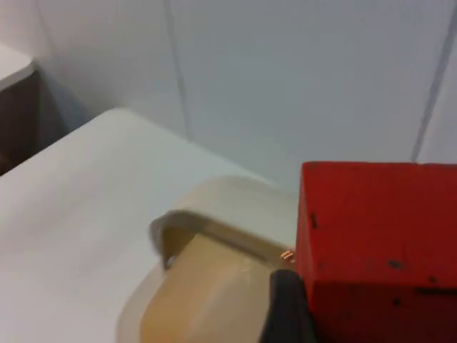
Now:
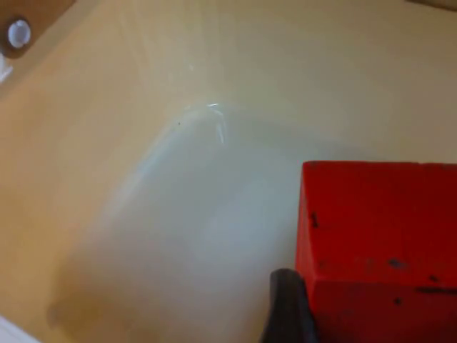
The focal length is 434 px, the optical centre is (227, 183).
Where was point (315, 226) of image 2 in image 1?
on the gripper
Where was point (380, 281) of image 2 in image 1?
on the gripper
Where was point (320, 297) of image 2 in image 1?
on the gripper
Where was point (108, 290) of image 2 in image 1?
out of view
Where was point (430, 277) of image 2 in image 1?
on the gripper
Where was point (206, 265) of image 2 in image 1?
out of view
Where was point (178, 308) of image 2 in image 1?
out of view
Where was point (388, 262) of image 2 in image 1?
on the gripper
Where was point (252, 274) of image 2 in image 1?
out of view
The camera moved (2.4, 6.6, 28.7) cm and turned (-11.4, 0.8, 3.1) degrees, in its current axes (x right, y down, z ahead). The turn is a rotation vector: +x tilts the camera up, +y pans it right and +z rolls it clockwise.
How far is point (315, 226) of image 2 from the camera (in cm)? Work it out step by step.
Match in image 1: it moves with the camera, so can't triangulate
Depth ≈ 10.8 cm
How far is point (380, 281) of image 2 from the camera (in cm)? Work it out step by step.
Match in image 1: it moves with the camera, so can't triangulate
Depth ≈ 9.2 cm
